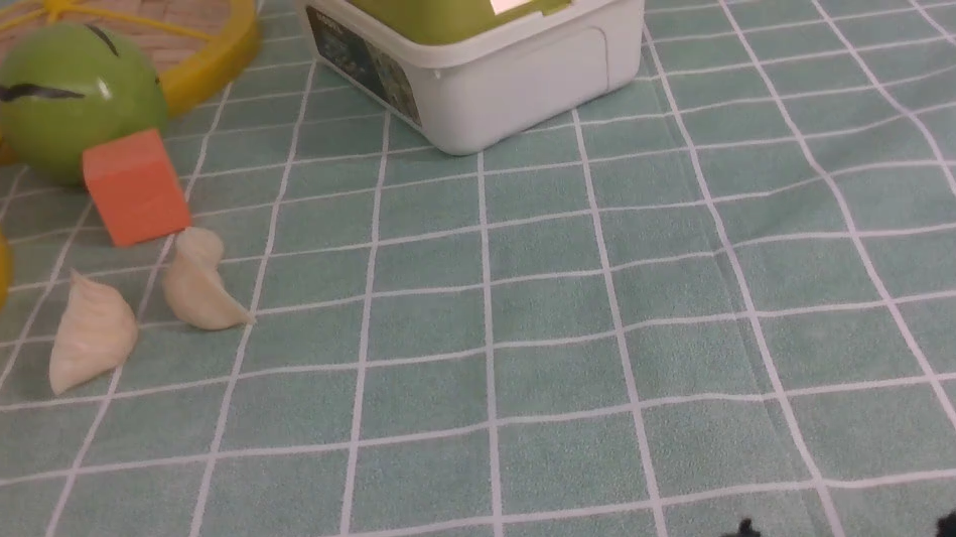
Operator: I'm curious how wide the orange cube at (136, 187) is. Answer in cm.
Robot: Roughly 3.7 centimetres.
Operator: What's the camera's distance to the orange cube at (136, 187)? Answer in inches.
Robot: Roughly 15.8 inches.
